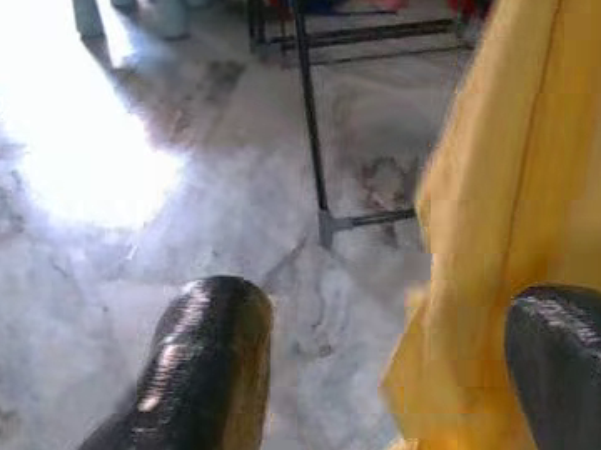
the spot at column 30, row 420 depth (from camera) (m): 0.94
the spot at column 346, row 175 distance from lens (m): 1.35
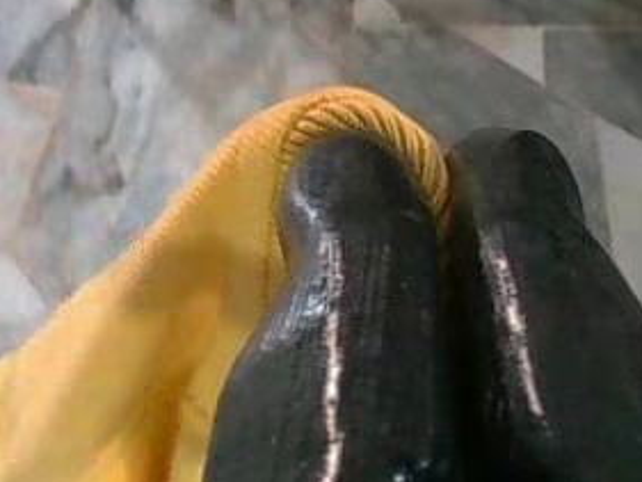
the spot at column 263, row 186 depth (from camera) (m): 0.10
the spot at column 172, row 430 distance from lens (m): 0.12
